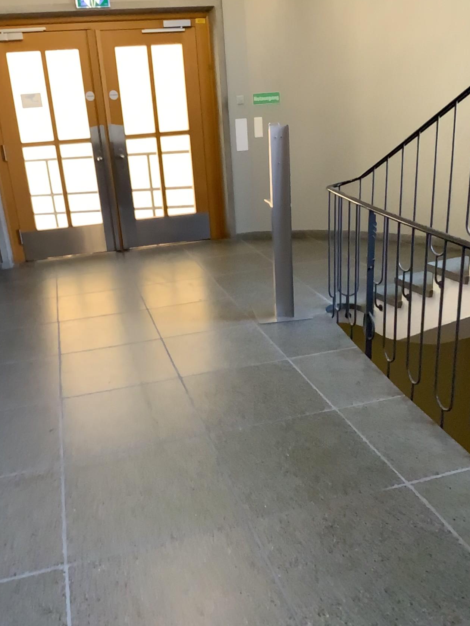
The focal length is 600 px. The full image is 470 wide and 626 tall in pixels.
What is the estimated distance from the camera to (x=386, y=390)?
324cm

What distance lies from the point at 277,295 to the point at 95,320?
1.40m

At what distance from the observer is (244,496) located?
2458 millimetres

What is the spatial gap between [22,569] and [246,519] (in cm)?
84

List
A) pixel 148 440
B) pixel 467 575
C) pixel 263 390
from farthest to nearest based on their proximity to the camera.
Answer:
pixel 263 390 → pixel 148 440 → pixel 467 575

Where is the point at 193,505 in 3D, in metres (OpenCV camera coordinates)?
(-0.17, 0.78, 2.42)

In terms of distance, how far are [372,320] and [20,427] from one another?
206cm

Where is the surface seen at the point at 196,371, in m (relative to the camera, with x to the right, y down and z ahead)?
(-0.23, 0.35, 3.63)

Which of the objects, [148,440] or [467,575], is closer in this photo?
[467,575]

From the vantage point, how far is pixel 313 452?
2731 mm

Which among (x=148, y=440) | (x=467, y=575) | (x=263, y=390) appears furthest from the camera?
(x=263, y=390)

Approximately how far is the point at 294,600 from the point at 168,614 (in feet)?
1.33

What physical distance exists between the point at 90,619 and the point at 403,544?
110cm

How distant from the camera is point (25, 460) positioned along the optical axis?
2782 millimetres

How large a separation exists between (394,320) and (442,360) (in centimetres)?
55

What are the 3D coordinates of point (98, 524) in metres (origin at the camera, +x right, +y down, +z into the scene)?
(-0.53, 0.83, 2.33)

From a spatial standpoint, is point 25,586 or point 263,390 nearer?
point 25,586

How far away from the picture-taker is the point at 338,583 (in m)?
1.99

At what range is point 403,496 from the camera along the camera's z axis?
7.86 feet

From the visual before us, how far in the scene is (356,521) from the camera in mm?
2274

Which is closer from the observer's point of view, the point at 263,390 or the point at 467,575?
the point at 467,575

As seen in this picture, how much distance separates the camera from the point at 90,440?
115 inches

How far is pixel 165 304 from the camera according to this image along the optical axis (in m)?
4.83
